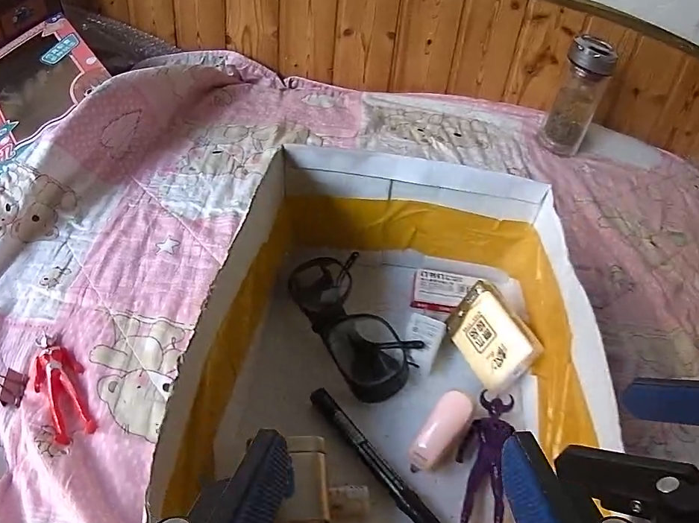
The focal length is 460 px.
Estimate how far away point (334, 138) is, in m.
0.57
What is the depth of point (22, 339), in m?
0.33
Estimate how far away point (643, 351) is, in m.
0.41
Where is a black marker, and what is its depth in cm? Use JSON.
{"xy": [377, 460], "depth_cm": 30.9}
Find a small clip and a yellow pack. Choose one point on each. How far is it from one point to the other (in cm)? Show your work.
Small clip: pixel (7, 385), depth ≈ 29.1 cm
Yellow pack: pixel (494, 342), depth ≈ 34.4 cm
Gap in the image plane ≈ 41.6 cm
Depth gap = 34.4 - 29.1 = 5.3 cm
Straight-line distance = √(gap in the image plane² + depth gap²) = √(41.6² + 5.3²) = 41.9 cm
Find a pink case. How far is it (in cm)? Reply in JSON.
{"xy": [439, 428], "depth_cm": 30.2}
